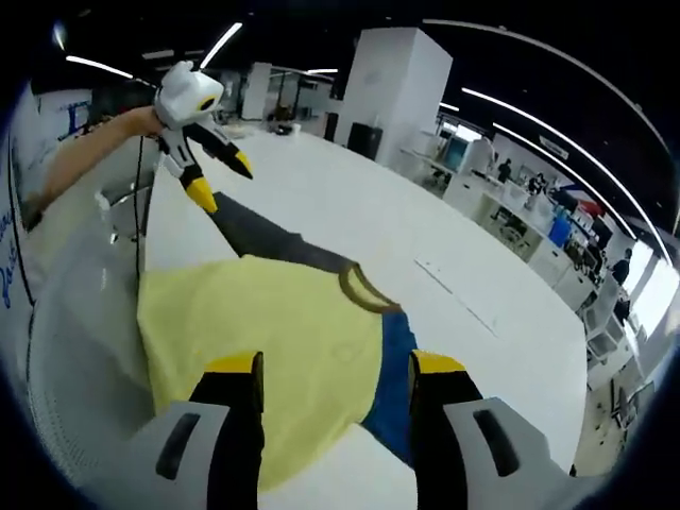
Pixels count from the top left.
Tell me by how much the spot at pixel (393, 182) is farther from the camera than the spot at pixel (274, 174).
0.25m

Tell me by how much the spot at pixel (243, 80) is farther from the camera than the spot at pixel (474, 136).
0.87m

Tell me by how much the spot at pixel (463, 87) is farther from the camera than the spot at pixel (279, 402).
3.14m

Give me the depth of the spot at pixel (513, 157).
4.26m

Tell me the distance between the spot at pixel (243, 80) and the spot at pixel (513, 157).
7.87m

